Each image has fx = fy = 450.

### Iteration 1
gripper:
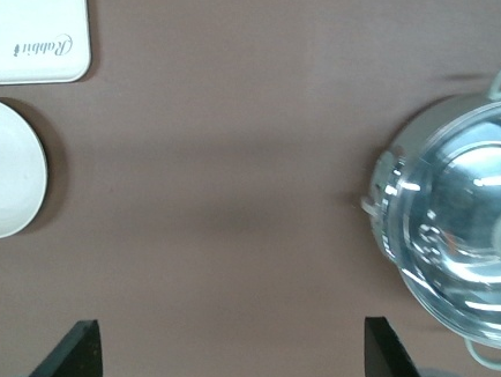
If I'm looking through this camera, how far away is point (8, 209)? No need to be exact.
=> Somewhere near 66 cm.
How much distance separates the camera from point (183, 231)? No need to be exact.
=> It's 62 cm away.
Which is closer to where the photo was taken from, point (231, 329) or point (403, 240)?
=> Point (403, 240), by the look of it.
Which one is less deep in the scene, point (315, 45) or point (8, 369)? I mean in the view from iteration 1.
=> Point (315, 45) sits closer.

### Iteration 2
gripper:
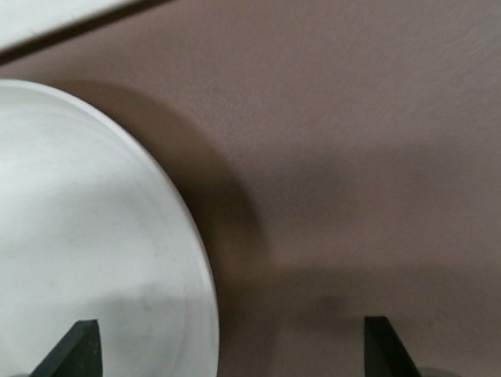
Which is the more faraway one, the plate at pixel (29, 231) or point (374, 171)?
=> The plate at pixel (29, 231), by depth.
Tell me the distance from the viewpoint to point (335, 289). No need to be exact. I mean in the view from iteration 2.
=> 18 cm, roughly.

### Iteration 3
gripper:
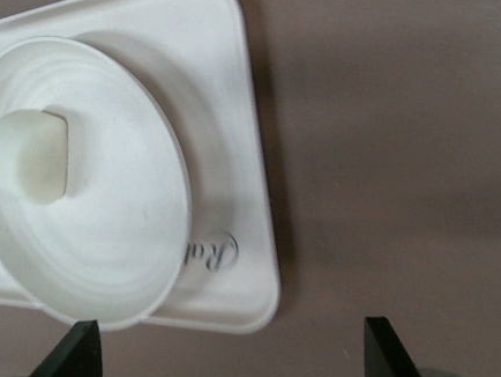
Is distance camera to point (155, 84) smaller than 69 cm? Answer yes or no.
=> Yes.
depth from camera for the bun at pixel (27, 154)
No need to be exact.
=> 31 cm.
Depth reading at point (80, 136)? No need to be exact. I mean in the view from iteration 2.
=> Roughly 20 cm from the viewpoint.
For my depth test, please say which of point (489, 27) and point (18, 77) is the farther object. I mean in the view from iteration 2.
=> Point (18, 77) is the farther one.
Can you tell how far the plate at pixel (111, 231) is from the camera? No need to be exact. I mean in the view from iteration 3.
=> That's 33 cm.
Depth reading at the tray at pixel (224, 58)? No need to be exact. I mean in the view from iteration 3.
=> Maybe 25 cm.
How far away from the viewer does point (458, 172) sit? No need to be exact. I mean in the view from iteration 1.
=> It's 50 cm away.
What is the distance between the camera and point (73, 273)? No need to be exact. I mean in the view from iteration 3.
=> I'd estimate 35 cm.
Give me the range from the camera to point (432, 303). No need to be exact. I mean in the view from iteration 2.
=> Approximately 17 cm.
